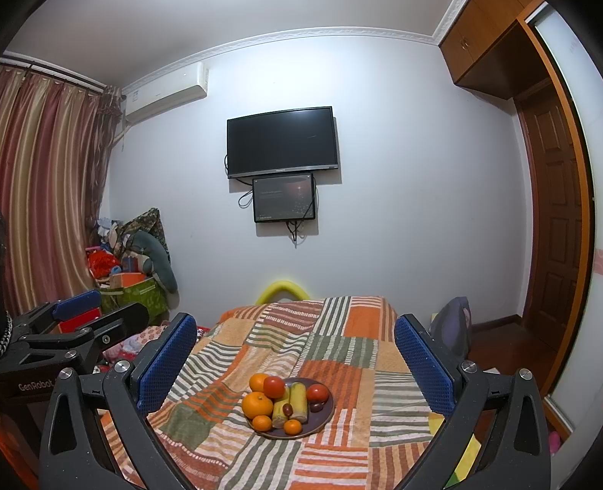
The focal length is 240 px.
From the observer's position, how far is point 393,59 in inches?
51.59

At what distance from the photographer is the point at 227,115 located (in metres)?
1.500

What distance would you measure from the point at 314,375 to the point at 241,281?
1185 millimetres

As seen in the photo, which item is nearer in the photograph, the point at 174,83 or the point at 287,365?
the point at 287,365

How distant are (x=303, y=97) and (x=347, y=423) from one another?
175.4 centimetres

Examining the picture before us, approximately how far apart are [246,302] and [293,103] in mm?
1466

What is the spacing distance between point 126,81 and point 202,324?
251.4 cm

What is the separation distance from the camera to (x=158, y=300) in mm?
1561

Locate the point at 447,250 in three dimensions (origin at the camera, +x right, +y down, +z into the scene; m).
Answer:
(1.047, 0.035, 1.456)

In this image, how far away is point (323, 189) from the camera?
1.502 m

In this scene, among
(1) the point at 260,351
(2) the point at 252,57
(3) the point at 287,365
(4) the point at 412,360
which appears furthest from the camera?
(2) the point at 252,57

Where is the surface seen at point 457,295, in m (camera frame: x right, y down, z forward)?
(1.193, 0.371, 1.484)

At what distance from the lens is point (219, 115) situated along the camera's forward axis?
4.937 feet

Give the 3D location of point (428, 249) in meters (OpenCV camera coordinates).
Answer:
(0.880, 0.028, 1.472)

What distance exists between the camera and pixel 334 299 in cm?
92.7

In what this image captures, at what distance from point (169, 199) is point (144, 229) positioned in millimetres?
307

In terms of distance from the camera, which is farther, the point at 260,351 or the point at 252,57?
the point at 252,57

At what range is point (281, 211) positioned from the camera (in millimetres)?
1467

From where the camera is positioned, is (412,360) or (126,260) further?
(126,260)

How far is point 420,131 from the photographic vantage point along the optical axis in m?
1.377

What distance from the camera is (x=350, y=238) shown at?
4.989 ft

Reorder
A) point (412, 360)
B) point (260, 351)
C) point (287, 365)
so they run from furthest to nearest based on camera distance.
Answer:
1. point (260, 351)
2. point (287, 365)
3. point (412, 360)

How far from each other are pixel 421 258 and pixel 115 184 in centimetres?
267.2
